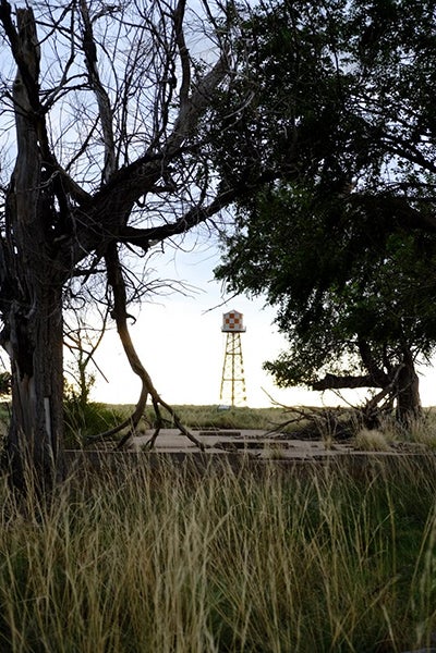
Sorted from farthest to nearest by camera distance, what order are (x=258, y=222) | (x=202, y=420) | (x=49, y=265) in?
(x=202, y=420)
(x=258, y=222)
(x=49, y=265)

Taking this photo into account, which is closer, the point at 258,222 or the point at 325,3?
the point at 325,3

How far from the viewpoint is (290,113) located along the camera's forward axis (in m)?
8.14

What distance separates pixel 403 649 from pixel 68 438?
8.60m

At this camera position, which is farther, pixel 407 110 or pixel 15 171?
pixel 407 110

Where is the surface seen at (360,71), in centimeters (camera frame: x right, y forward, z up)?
(180, 1038, 323)

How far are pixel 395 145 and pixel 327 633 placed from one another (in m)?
7.76

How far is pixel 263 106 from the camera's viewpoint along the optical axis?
8734 millimetres

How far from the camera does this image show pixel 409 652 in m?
3.36

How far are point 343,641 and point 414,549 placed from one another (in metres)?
2.37

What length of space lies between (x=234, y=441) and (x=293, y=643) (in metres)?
8.97

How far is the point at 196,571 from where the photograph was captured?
11.2 ft

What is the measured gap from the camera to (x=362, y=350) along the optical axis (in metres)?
17.8

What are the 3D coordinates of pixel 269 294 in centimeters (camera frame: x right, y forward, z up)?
(97, 1538, 60)

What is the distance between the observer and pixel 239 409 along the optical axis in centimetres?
3384

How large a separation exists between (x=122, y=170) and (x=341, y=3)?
4003 millimetres

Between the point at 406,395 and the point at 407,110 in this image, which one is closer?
the point at 407,110

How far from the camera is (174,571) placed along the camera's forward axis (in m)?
3.66

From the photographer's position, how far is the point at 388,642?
384 cm

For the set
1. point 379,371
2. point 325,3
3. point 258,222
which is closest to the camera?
point 325,3

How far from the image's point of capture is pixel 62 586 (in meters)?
4.88

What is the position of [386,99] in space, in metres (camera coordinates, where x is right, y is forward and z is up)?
(2.16, 10.53, 2.92)

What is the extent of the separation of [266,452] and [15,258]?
384cm
